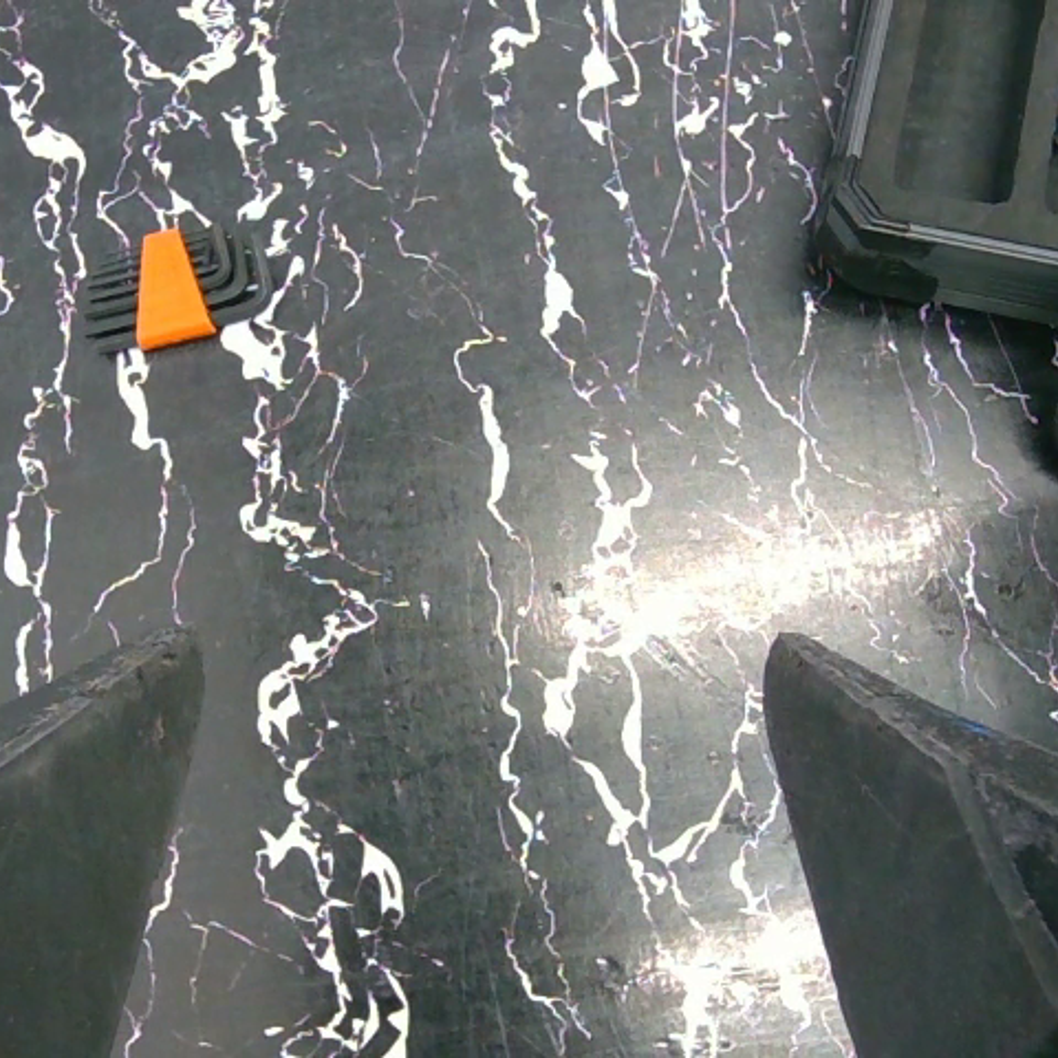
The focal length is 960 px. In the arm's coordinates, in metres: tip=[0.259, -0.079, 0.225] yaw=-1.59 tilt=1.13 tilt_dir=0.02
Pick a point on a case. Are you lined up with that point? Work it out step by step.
Case: at (975, 221)
Where the gripper would land if it went straight down: (528, 727)
Error right in the picture ≈ 0.157 m
Error up in the picture ≈ 0.167 m
Picture right, in the arm's axes = (cos(yaw), sin(yaw)) = (cos(-1.59), sin(-1.59)) = (-0.019, -1.000)
Picture up, in the arm's axes = (-sin(yaw), cos(yaw)) = (1.000, -0.019)
Move = error right × picture right + error up × picture up = 0.157 × (-0.019, -1.000) + 0.167 × (1.000, -0.019) = (0.164, -0.160) m
Target = tip + move = (0.259, -0.079) + (0.164, -0.160) = (0.423, -0.239) m
Length of the move = √(0.164² + (-0.160)²) = 0.229 m
Lined up (within 0.02 m)? 0.229 ≥ 0.02, so no
